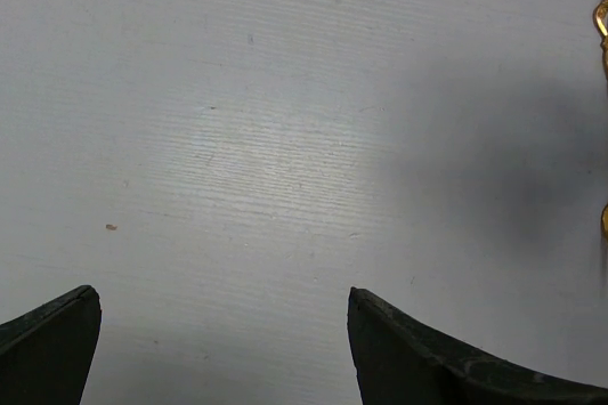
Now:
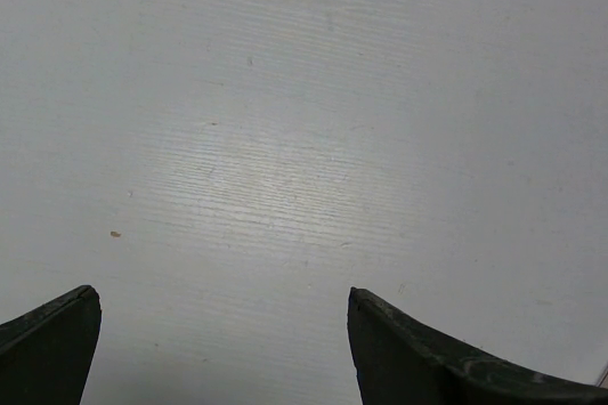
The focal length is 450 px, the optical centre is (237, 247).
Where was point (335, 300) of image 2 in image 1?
[343, 294]
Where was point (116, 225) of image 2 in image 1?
[112, 217]
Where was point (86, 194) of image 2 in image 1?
[79, 185]
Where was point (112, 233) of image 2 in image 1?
[108, 226]
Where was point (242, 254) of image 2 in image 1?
[244, 247]
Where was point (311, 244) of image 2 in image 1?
[318, 235]
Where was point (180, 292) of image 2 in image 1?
[180, 287]
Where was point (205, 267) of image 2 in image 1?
[206, 260]
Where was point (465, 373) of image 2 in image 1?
on the gripper
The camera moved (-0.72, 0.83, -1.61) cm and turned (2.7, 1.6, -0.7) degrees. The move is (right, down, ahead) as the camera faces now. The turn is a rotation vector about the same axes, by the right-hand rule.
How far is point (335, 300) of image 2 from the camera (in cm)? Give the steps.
In image 1: (343, 294)
Lens distortion: small
With the camera's turn undone = (343, 294) rotated by (-2.7, -1.6, 0.7) degrees = (330, 316)
Disparity in y = 316 − 300 = 16 px
Pixels from centre = 316 − 247 = 69 px
Depth = (focal length × move down − pixels from centre × move ahead) / disparity = (450 × 0.83 − 69 × (-1.61)) / 16 = (373.5 − (-111.09)) / 16 = 484.59 / 16 = 30.3 cm
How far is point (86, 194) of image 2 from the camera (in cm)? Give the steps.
In image 1: (79, 185)
Lens distortion: small
With the camera's turn undone = (79, 185) rotated by (-2.7, -1.6, 0.7) degrees = (66, 204)
Disparity in x = 66 − 86 = -20 px
Pixels from centre = 66 − 237 = -171 px
Depth = (focal length × move right − pixels from centre × move ahead) / disparity = (450 × (-0.72) − (-171) × (-1.61)) / (-20) = (-324 − 275.31) / (-20) = -599.31 / (-20) = 30.0 cm
